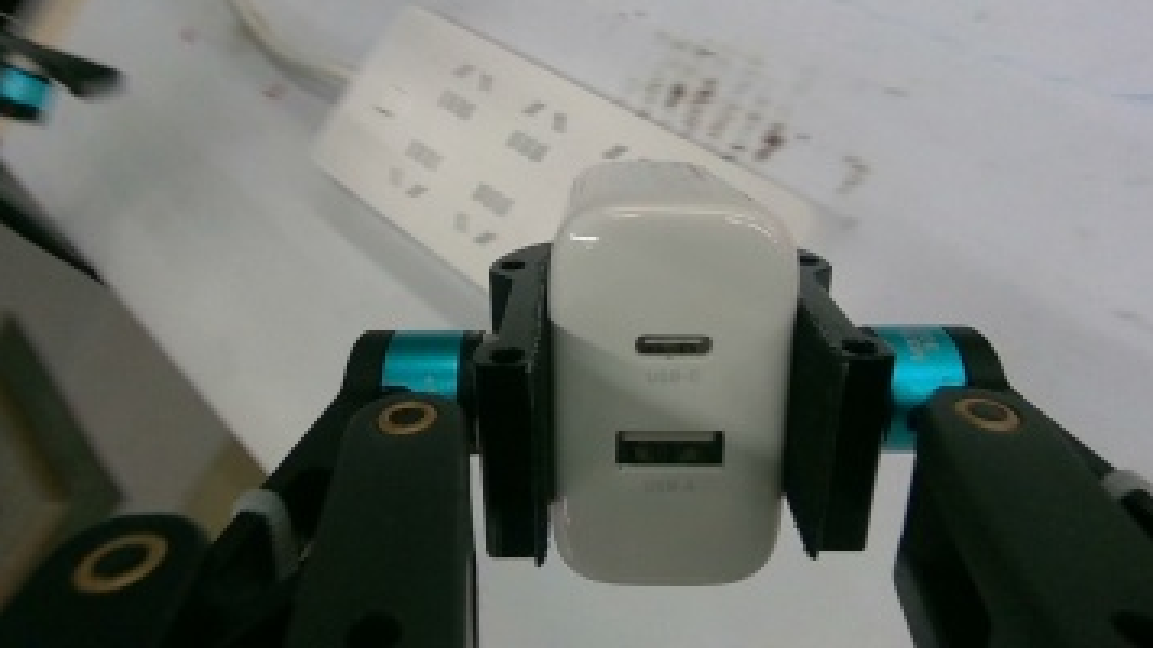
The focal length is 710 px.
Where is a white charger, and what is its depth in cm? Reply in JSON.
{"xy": [672, 283], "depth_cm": 8.4}
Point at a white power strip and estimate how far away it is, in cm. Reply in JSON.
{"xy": [461, 134], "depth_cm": 29.0}
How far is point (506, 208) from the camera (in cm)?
27.2
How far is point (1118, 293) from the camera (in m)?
0.212
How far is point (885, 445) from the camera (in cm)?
8.2
